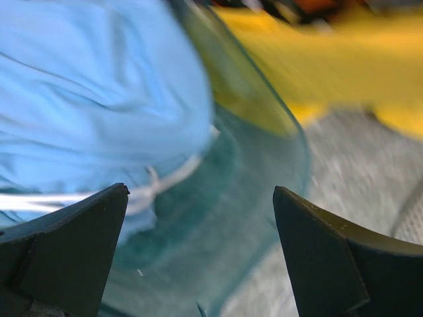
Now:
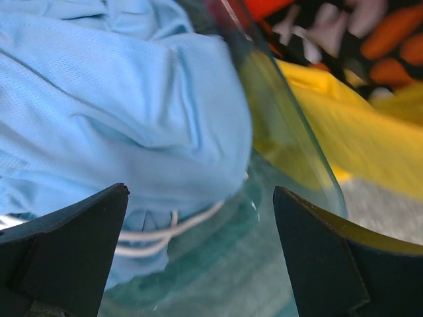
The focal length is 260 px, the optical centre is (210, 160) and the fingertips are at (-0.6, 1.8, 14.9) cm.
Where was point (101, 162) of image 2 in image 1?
[70, 125]
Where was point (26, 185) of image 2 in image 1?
[5, 158]
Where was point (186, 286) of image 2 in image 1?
[179, 243]
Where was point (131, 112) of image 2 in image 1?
[90, 76]
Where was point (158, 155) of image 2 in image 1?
[124, 115]
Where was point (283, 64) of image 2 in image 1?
[220, 10]
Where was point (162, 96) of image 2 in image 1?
[115, 58]
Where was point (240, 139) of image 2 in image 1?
[198, 91]
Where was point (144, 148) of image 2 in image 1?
[109, 109]
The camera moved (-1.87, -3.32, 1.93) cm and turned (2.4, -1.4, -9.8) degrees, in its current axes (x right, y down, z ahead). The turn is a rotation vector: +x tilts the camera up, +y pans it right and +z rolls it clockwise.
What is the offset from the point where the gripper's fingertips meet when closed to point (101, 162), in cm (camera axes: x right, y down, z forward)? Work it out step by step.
Match in image 1: (70, 125)
Lens distortion: small
With the camera's turn undone = (70, 125) rotated by (-2.4, 1.4, 9.8) degrees = (86, 114)
Disparity in y = 114 - 162 = -48 px
Pixels from centre = 114 - 160 = -46 px
Depth = (focal length · move down - pixels from centre · move ahead) / disparity = (260 · (-3.32) - (-46) · 1.93) / (-48) = (-863.2 - (-88.78)) / (-48) = -774.42 / (-48) = 16.1 cm
Right of the camera = (x - centre x) · depth / focal length = (101 - 210) · 16.1 / 260 = -6.7 cm
Down from the camera = (y - centre y) · depth / focal length = (162 - 160) · 16.1 / 260 = 0.1 cm
Offset = (right, down, depth) - fingertips = (-6.7, 0.1, 16.1) - (-0.6, 1.8, 14.9) = (-6.1, -1.7, 1.2) cm
Is that point where the fingertips would close? no
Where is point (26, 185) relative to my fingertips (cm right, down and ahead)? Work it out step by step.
Match in image 1: (5, 158)
Lens distortion: small
With the camera's turn undone = (5, 158) rotated by (-2.4, 1.4, 9.8) degrees = (18, 135)
Disparity in y = 135 - 185 = -50 px
Pixels from centre = 135 - 160 = -25 px
Depth = (focal length · move down - pixels from centre · move ahead) / disparity = (260 · (-3.32) - (-25) · 1.93) / (-50) = (-863.2 - (-48.25)) / (-50) = -814.95 / (-50) = 16.3 cm
Right of the camera ≈ -11.7 cm
Down from the camera ≈ 1.6 cm
Offset = (right, down, depth) - fingertips = (-11.7, 1.6, 16.3) - (-0.6, 1.8, 14.9) = (-11.1, -0.2, 1.4) cm
Is that point where the fingertips would close? no
